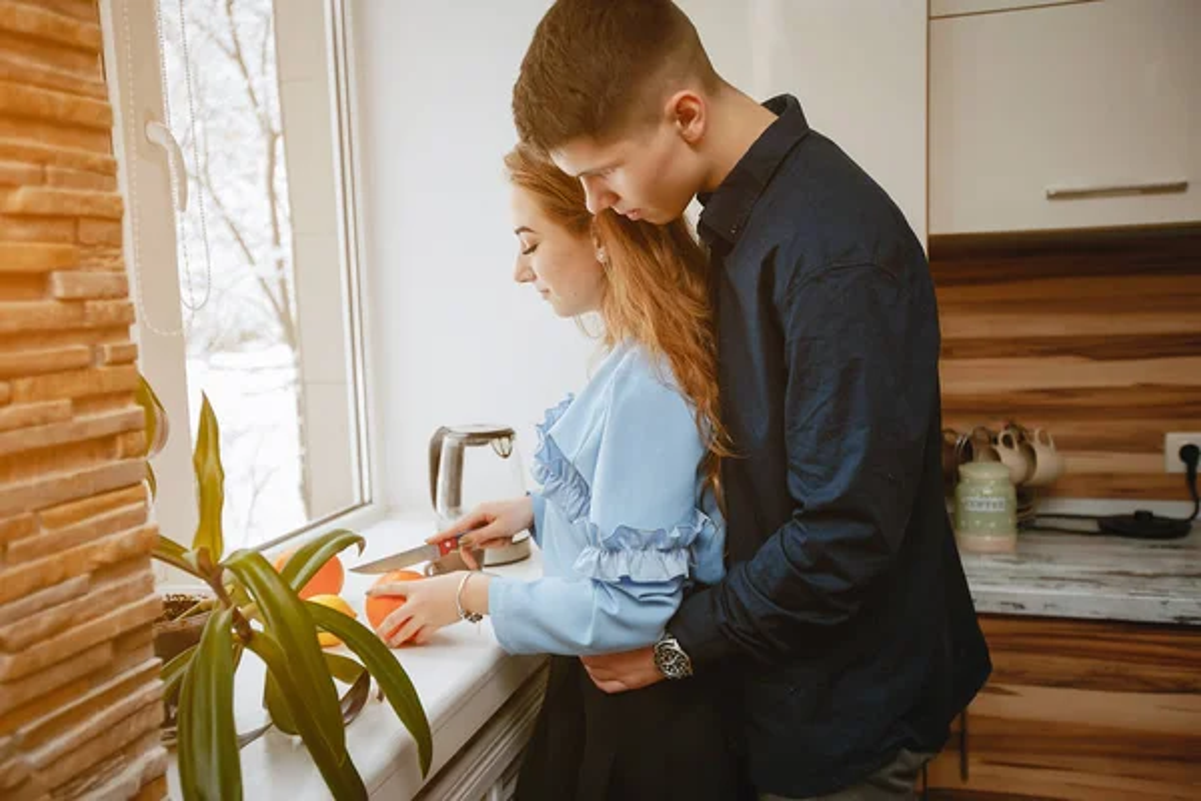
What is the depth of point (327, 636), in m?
1.151
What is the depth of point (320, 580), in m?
1.305
